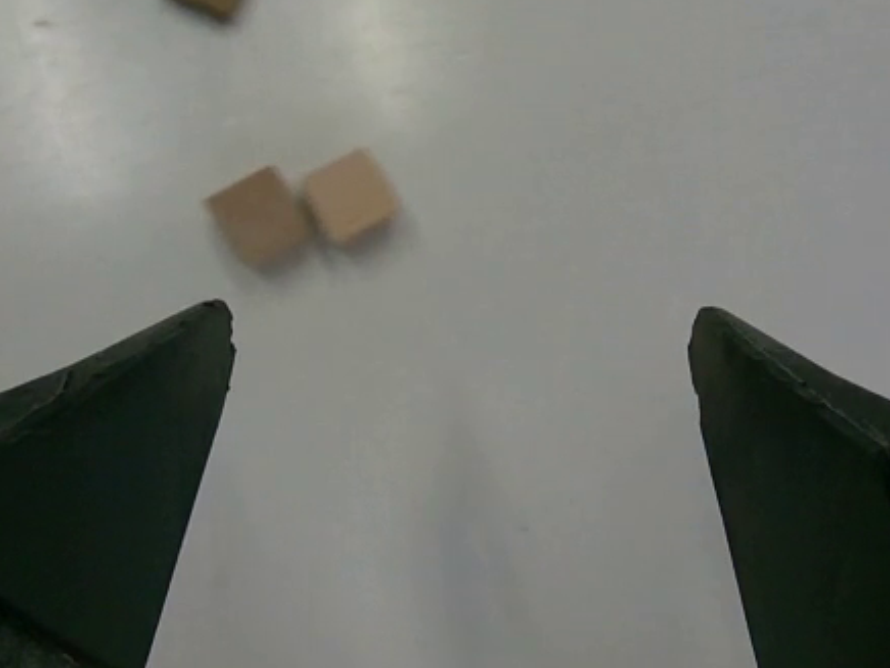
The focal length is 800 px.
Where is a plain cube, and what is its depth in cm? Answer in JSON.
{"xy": [352, 199], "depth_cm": 32.7}
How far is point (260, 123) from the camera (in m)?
0.348
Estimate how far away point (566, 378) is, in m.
0.367
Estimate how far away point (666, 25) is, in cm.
39.0
